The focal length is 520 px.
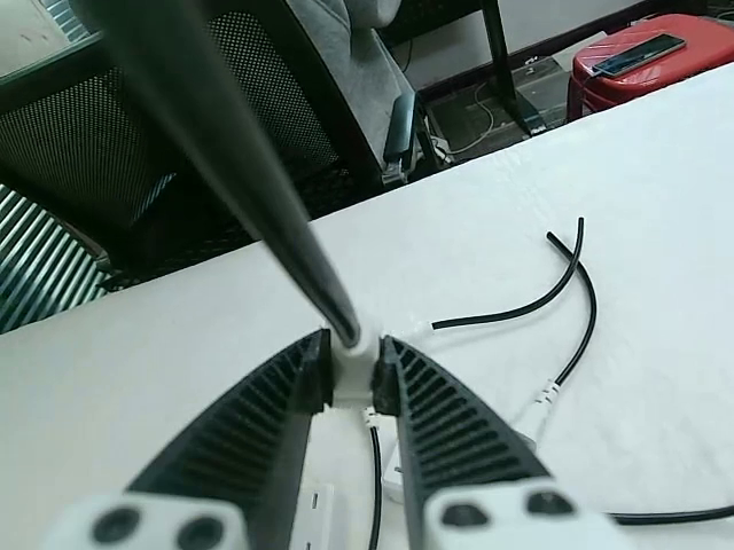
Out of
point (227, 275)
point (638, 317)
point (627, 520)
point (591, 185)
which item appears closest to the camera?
point (627, 520)

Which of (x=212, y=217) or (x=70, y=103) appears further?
(x=212, y=217)

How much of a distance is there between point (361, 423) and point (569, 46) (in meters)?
1.47

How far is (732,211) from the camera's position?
0.30 m

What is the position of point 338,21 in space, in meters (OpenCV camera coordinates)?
(-0.025, -0.282, 0.599)

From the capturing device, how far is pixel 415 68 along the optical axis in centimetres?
148.3

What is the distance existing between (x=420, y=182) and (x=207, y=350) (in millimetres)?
216

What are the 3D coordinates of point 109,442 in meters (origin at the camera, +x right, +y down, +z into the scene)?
(-0.171, 0.120, 0.357)

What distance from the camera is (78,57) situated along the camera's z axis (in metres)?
0.47

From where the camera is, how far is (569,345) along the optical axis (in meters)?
0.28

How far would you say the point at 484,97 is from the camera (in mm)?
1487

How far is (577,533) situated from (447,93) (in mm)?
1580

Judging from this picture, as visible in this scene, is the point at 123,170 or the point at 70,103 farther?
the point at 123,170

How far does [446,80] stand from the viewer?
1511 mm

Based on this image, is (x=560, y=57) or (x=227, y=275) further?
(x=560, y=57)

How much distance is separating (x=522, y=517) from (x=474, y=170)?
36.9 cm

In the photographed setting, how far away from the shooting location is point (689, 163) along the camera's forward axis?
1.101ft

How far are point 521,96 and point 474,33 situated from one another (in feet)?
0.71

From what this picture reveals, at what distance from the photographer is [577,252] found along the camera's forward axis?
0.997ft

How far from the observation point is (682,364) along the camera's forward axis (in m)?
0.25

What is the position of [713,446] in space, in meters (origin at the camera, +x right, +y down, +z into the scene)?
(0.148, 0.075, 0.219)

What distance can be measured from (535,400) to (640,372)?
5.1cm

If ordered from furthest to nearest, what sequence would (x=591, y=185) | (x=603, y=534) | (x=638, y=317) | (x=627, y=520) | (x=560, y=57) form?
(x=560, y=57)
(x=591, y=185)
(x=638, y=317)
(x=627, y=520)
(x=603, y=534)
